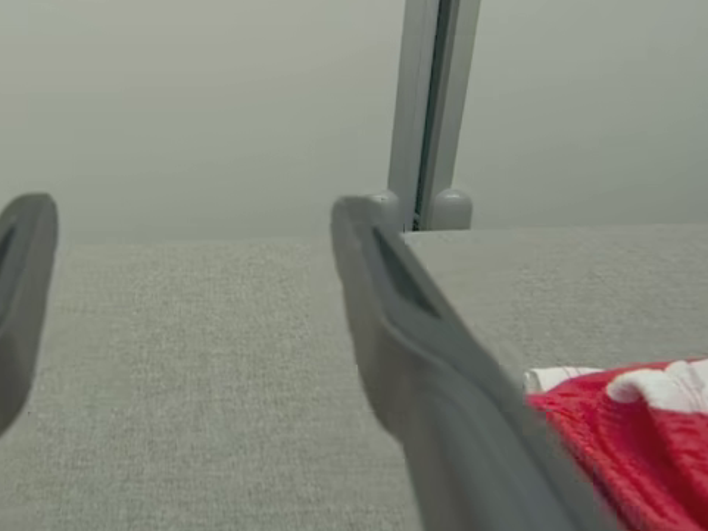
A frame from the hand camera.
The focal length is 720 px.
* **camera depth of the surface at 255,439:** 27cm
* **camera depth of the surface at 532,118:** 71cm
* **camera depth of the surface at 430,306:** 9cm
